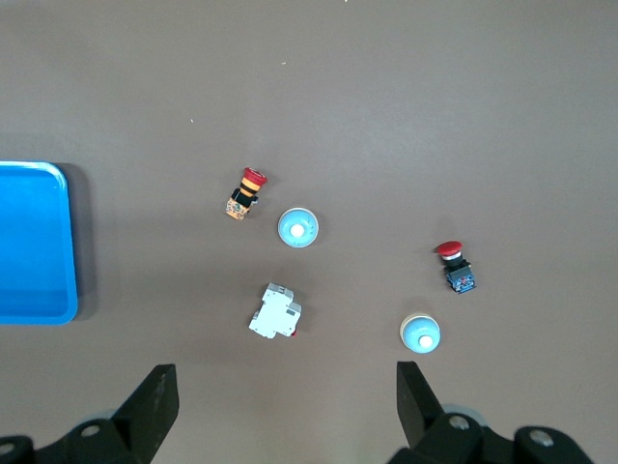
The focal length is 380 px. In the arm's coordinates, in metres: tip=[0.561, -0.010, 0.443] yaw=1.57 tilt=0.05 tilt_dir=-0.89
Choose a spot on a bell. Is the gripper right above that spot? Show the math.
Bell: at (296, 226)
Spot straight below the gripper: (312, 232)
Offset right in the image ≈ -0.022 m
Offset up in the image ≈ 0.010 m
Image right, in the arm's axes = (cos(yaw), sin(yaw)) = (cos(1.57), sin(1.57)) = (0.001, 1.000)
Image up, in the arm's axes = (-sin(yaw), cos(yaw)) = (-1.000, 0.001)
Move = offset right × image right + offset up × image up = -0.022 × (0.001, 1.000) + 0.010 × (-1.000, 0.001) = (-0.010, -0.022) m
Goal = tip + move = (0.561, -0.010) + (-0.010, -0.022) = (0.551, -0.032) m
Distance to move = √((-0.010)² + (-0.022)²) = 0.024 m
Lined up (within 0.02 m)? 0.024 ≥ 0.02, so no
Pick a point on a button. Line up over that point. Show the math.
Button: at (244, 192)
Spot straight below the gripper: (312, 232)
Offset right in the image ≈ -0.102 m
Offset up in the image ≈ 0.061 m
Image right, in the arm's axes = (cos(yaw), sin(yaw)) = (cos(1.57), sin(1.57)) = (0.001, 1.000)
Image up, in the arm's axes = (-sin(yaw), cos(yaw)) = (-1.000, 0.001)
Move = offset right × image right + offset up × image up = -0.102 × (0.001, 1.000) + 0.061 × (-1.000, 0.001) = (-0.061, -0.102) m
Goal = tip + move = (0.561, -0.010) + (-0.061, -0.102) = (0.500, -0.112) m
Distance to move = √((-0.061)² + (-0.102)²) = 0.119 m
Lined up before moving (within 0.02 m)? 0.119 ≥ 0.02, so no
